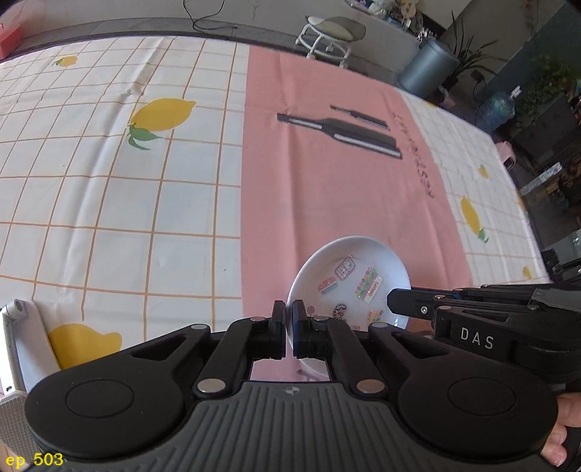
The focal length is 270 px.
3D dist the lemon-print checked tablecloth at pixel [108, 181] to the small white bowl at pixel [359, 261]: 215 millimetres
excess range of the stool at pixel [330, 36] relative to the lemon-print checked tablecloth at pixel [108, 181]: 839 millimetres
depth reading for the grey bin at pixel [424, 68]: 1270 millimetres
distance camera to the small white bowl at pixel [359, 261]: 186 millimetres
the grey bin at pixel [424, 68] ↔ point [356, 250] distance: 1715 millimetres
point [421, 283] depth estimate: 267 millimetres
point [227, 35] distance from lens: 1050 millimetres
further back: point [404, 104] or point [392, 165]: point [404, 104]
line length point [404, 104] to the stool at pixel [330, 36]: 950 millimetres
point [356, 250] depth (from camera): 182 millimetres
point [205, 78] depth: 277 millimetres
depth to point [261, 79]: 310 millimetres
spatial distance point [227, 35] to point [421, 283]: 1421 millimetres
